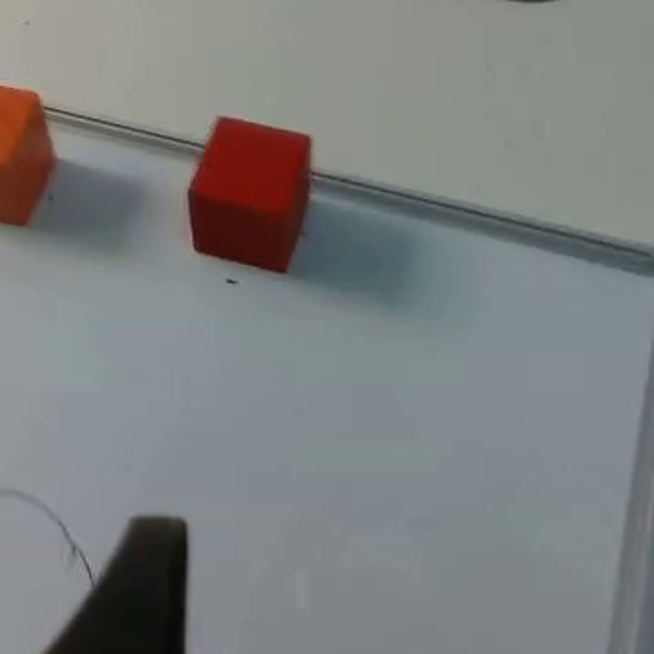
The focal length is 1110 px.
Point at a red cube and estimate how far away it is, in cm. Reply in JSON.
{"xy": [253, 181], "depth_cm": 51.6}
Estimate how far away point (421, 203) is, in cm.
57.3
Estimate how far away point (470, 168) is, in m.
0.591
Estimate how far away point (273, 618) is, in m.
0.467
